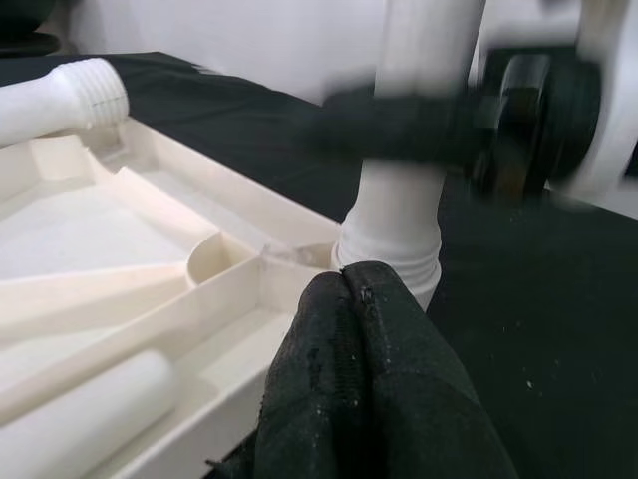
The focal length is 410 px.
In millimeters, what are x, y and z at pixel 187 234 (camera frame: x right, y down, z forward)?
(-82, -2, 242)

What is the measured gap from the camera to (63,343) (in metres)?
0.171

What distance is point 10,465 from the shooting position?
4.18 inches

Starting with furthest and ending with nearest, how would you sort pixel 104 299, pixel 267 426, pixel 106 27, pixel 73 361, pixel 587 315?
1. pixel 106 27
2. pixel 587 315
3. pixel 104 299
4. pixel 73 361
5. pixel 267 426

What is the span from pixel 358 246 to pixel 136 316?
10.5 centimetres

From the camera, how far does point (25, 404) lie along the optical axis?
131 millimetres

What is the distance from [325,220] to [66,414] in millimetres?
142

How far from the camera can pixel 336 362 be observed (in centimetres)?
6.3

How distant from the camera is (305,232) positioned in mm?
234

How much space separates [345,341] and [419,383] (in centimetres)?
1.4

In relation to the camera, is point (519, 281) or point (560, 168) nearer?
point (560, 168)

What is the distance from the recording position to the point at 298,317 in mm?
80

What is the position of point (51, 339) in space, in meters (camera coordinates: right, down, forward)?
(-0.118, 0.044, 0.173)

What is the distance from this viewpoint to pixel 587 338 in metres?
0.223

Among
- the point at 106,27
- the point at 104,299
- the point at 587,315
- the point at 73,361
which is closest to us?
the point at 73,361

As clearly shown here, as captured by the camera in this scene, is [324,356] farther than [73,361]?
No

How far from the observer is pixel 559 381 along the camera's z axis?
19.8cm

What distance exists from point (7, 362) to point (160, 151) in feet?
0.657

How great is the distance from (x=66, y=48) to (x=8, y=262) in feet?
3.307

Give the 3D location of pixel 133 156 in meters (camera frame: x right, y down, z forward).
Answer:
(-0.157, -0.067, 0.329)

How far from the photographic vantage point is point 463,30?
0.414 feet

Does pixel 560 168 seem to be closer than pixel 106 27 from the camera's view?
Yes

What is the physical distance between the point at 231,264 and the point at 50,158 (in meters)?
0.175
